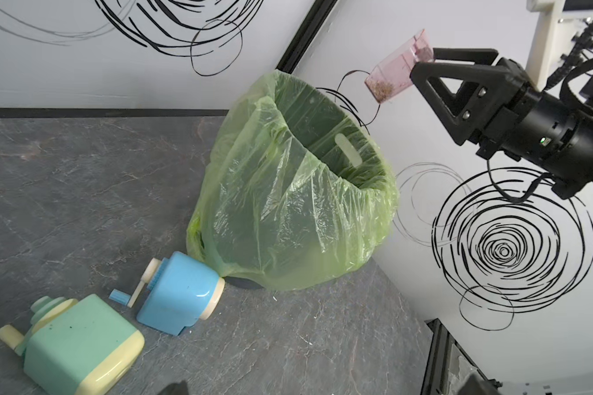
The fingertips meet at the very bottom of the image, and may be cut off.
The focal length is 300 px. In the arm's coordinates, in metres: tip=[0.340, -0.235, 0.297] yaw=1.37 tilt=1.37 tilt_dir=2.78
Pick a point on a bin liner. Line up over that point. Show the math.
Bin liner: at (294, 216)
Spot straight below the gripper: below the picture
Error right in the picture ≈ 0.029 m
Error up in the picture ≈ 0.189 m
Picture right, in the arm's axes = (cos(yaw), sin(yaw)) = (cos(1.37), sin(1.37)) = (0.199, 0.980)
Picture up, in the arm's axes = (-sin(yaw), cos(yaw)) = (-0.980, 0.199)
Move = error right * picture right + error up * picture up = 0.029 * (0.199, 0.980) + 0.189 * (-0.980, 0.199) = (-0.179, 0.066) m
Target = tip + move = (0.340, -0.235) + (-0.179, 0.066) = (0.161, -0.169) m
Distance to move = sqrt((-0.179)^2 + 0.066^2) = 0.191 m
Lined up before moving (within 0.02 m)? 0.191 >= 0.02, so no
